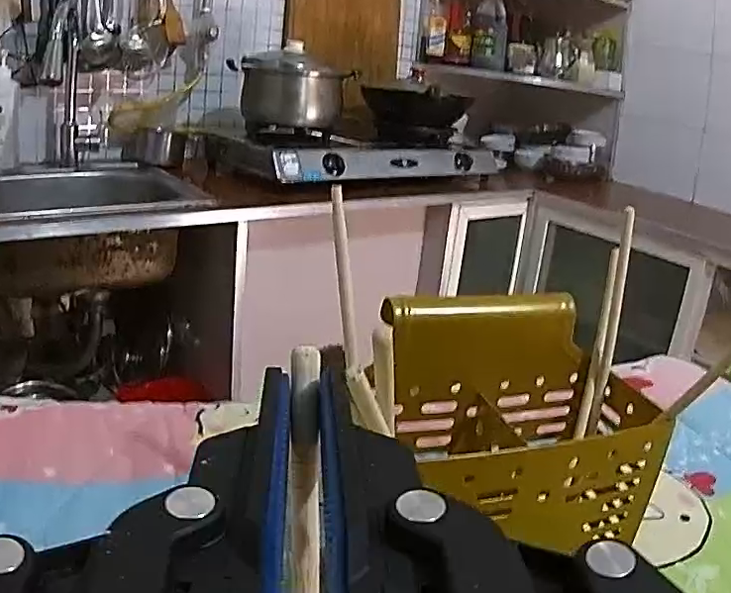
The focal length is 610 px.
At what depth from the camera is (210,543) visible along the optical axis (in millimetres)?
72

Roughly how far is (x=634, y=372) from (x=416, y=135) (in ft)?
3.68

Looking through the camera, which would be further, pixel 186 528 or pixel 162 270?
pixel 162 270

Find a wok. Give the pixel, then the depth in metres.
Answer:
[416, 106], 1.522 metres

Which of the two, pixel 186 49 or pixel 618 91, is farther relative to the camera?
pixel 618 91

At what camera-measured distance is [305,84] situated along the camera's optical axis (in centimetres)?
130.8

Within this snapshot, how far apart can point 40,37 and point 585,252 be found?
1.48 meters

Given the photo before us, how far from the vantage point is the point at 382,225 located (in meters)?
1.41

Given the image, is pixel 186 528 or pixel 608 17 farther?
pixel 608 17

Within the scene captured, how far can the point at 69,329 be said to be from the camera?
1347 millimetres

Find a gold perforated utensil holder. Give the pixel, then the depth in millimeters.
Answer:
(511,428), 307 millimeters

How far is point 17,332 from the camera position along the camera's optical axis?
138.9cm

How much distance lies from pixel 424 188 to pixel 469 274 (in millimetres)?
299

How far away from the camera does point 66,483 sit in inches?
13.50

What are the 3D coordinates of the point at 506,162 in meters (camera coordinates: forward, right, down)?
(2.050, 0.494, -0.453)

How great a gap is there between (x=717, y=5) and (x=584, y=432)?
1921 mm

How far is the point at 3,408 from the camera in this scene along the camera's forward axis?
39.4 centimetres

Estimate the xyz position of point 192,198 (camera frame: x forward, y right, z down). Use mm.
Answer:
(1126, -329, -185)

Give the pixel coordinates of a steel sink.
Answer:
(69, 194)

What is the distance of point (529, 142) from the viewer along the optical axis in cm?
209.6
